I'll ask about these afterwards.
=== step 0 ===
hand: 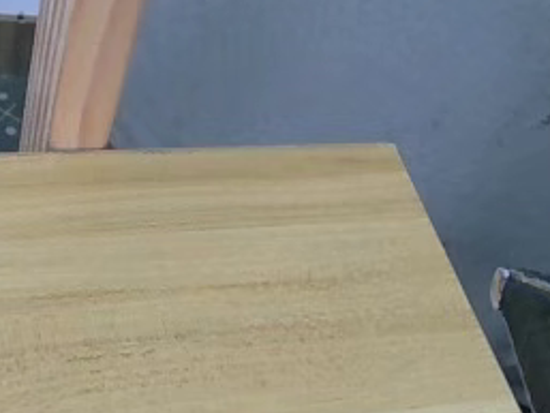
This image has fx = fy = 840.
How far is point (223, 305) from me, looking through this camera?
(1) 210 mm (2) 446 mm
(1) 210 mm
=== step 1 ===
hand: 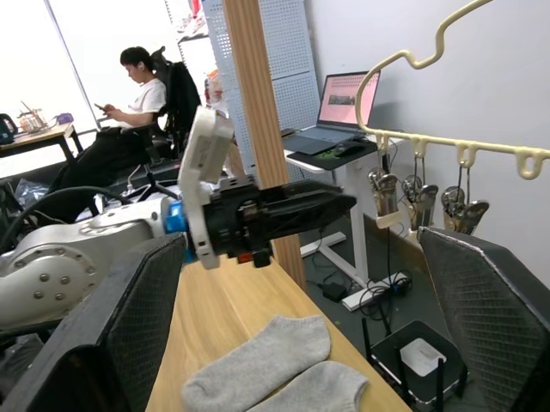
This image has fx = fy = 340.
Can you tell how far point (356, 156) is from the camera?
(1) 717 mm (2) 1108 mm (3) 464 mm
(2) 1108 mm
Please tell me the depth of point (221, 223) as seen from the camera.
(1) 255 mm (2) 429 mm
(1) 255 mm
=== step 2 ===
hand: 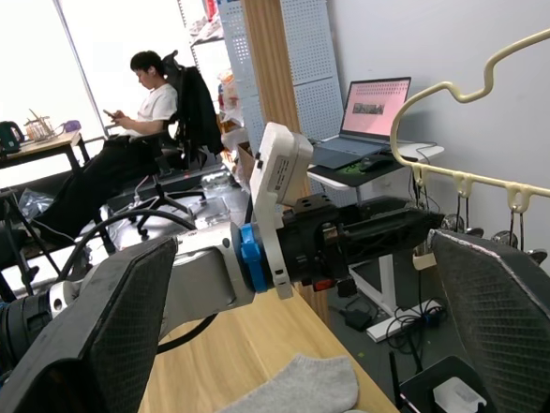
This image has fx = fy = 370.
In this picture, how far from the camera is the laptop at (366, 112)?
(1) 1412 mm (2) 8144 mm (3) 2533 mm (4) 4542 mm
(1) 1412 mm
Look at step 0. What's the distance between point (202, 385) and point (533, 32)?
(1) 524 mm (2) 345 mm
(1) 524 mm
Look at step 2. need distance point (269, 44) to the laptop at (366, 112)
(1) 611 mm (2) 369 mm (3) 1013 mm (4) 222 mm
(3) 1013 mm
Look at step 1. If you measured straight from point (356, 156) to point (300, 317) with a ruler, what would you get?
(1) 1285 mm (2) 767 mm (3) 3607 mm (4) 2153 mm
(2) 767 mm
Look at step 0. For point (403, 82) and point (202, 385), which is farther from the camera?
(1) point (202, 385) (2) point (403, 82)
(2) point (403, 82)
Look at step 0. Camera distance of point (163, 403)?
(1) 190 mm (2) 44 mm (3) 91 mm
(1) 190 mm
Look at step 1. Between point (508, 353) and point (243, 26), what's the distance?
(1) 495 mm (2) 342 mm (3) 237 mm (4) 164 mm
(1) 495 mm
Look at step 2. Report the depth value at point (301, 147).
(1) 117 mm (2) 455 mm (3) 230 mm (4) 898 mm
(3) 230 mm
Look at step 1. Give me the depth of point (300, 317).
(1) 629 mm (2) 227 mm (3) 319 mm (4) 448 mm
(4) 448 mm
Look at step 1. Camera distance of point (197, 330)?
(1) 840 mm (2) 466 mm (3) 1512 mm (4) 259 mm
(2) 466 mm
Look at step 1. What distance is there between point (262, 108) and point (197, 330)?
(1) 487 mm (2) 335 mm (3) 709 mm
(2) 335 mm
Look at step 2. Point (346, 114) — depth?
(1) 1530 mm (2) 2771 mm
(1) 1530 mm
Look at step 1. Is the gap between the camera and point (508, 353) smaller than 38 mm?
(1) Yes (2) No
(2) No
